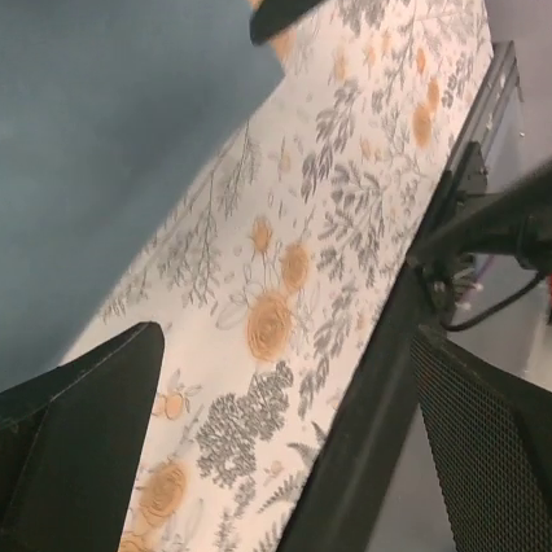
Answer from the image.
By how much should the gripper move forward to bring its tips level with the cloth at (266, 275)? [millimeters]
Approximately 106 mm.
Is the cloth at (266, 275) left or right of the gripper, and by how much? [millimeters]
Left: 11 mm.
